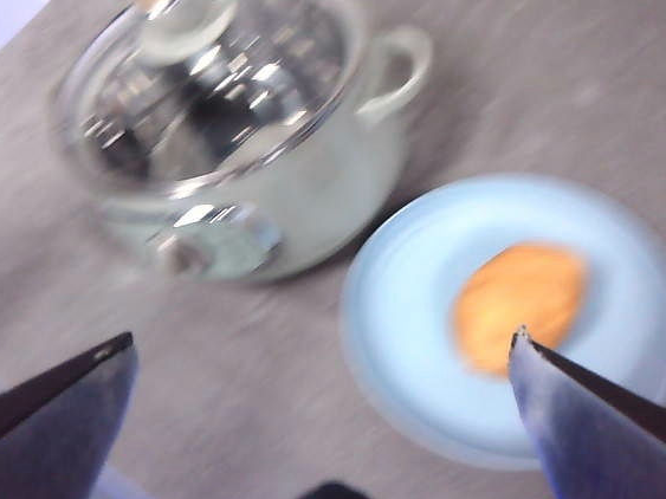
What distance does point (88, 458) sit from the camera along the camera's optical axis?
0.101 meters

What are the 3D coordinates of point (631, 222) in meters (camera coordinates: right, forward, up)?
(0.205, 0.373, 0.018)

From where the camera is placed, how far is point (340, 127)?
0.326 m

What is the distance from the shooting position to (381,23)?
561mm

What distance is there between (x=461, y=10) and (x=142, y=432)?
484mm

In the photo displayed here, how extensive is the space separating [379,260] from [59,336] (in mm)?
283

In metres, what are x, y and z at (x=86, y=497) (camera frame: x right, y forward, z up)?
(-0.047, 0.103, -0.048)

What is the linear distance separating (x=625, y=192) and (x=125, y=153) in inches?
14.55

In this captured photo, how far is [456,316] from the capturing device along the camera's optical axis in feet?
1.079

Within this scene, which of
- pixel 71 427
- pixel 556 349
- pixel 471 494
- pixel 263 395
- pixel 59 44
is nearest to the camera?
pixel 71 427

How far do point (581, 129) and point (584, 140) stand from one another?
0.037 ft

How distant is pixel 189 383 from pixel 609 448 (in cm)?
35.1

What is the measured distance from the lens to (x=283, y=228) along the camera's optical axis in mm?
347

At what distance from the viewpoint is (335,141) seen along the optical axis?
1.080 feet

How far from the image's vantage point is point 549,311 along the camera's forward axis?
302mm

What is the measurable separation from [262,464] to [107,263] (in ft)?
0.802

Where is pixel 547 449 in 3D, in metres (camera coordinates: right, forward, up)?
(0.042, 0.107, -0.040)

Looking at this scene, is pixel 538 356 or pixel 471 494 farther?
pixel 471 494

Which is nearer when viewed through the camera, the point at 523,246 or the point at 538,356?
the point at 538,356

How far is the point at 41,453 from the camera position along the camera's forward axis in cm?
8.7

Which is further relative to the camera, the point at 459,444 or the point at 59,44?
the point at 59,44

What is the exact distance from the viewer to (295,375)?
379mm

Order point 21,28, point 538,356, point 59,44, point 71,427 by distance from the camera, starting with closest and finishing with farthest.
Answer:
point 71,427 < point 538,356 < point 59,44 < point 21,28
